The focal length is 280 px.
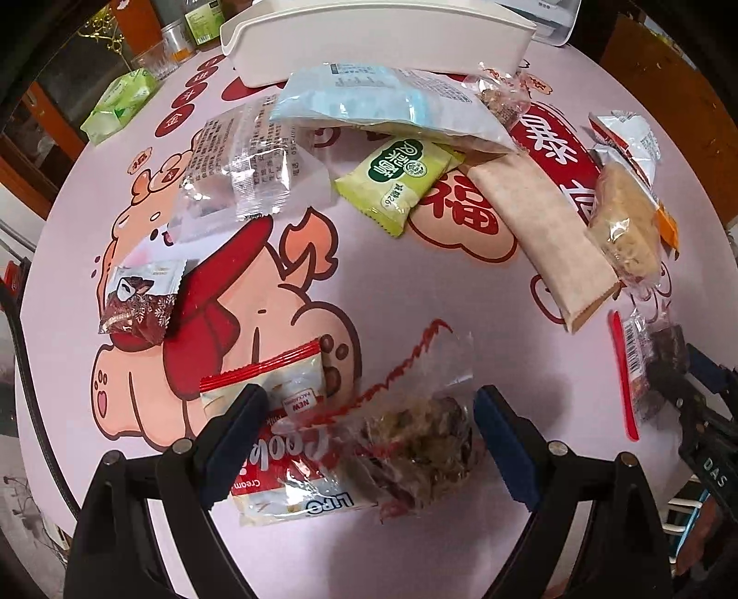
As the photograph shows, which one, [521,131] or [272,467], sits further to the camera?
[521,131]

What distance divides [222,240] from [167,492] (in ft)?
0.486

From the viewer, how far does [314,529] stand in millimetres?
109

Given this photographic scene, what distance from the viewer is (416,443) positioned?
0.101m

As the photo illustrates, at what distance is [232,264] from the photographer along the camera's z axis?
15.2cm

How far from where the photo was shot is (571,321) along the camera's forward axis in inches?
4.93

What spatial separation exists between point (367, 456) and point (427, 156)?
16.1cm

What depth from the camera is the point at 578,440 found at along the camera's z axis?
0.114m

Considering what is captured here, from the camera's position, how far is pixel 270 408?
0.115 metres

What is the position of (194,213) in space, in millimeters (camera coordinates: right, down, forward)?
(-104, -60, 141)

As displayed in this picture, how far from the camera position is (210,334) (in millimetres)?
140

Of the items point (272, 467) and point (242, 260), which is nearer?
point (272, 467)

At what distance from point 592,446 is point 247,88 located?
433 mm

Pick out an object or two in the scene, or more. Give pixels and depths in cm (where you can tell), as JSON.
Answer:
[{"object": "pink table", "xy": [415, 295], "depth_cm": 14.2}, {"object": "clear bag", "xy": [415, 452]}, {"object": "cookie pack", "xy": [286, 456], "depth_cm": 10.6}]

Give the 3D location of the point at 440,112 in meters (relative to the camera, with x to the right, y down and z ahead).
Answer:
(0.037, -0.100, 0.113)

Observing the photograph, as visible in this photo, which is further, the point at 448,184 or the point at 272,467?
the point at 448,184

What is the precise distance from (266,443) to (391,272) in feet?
0.338

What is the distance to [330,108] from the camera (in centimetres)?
10.3
